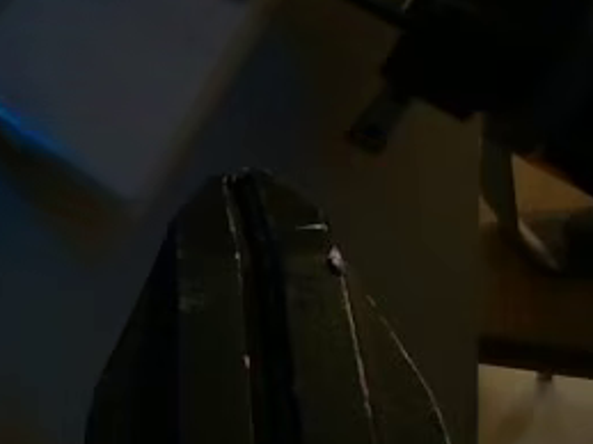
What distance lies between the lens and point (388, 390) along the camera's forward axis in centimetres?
7.7

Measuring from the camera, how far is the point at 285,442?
7.2 cm

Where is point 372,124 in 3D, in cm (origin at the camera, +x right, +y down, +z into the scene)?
(2.3, -3.1, 29.0)

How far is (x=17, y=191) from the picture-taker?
0.731 ft

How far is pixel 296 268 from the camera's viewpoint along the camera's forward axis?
3.43 inches

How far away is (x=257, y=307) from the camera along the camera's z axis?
3.25 inches

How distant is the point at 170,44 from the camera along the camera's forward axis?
248 mm

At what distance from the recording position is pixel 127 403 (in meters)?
0.078

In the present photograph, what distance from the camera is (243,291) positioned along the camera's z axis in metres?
0.084

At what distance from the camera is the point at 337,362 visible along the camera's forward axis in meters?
0.078
